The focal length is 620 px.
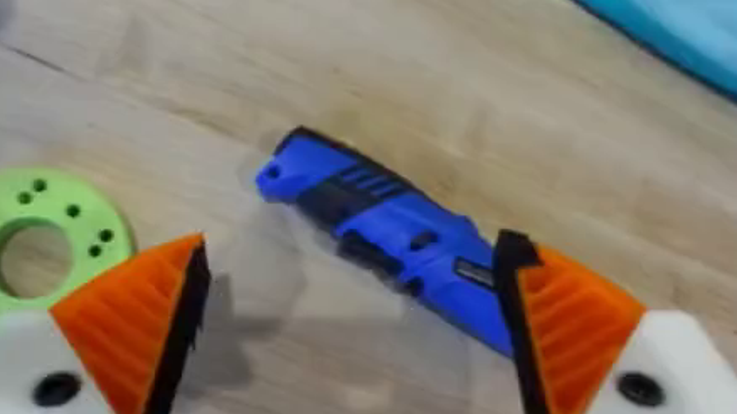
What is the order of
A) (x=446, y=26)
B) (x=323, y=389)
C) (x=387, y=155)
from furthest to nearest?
1. (x=446, y=26)
2. (x=387, y=155)
3. (x=323, y=389)

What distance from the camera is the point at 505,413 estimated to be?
353 mm

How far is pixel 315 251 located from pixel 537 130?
0.169 m

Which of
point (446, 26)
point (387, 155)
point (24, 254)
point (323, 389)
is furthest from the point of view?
point (446, 26)

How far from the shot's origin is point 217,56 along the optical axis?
34.6cm

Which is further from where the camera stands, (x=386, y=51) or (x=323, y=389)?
(x=386, y=51)

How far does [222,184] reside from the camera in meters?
0.330

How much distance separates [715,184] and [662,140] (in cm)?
5.0

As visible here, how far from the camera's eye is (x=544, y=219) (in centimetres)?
39.0

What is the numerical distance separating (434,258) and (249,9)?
180 millimetres

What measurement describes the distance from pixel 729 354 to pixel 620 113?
17.4cm

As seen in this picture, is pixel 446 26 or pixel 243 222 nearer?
pixel 243 222

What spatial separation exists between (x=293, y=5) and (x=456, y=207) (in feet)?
0.508

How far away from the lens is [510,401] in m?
0.356

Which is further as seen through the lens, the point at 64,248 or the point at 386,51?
the point at 386,51

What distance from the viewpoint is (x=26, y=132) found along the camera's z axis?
11.97 inches

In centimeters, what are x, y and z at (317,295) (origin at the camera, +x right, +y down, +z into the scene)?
(-2.8, 4.8, 33.3)

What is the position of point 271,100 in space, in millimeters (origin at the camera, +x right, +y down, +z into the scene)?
(-55, -61, 350)

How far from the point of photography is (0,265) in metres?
0.284

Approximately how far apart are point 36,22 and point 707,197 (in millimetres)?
434

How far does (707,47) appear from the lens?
0.425 meters

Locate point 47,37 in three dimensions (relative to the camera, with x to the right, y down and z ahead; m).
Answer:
(-0.168, -0.089, 0.318)

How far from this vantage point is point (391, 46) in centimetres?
38.3
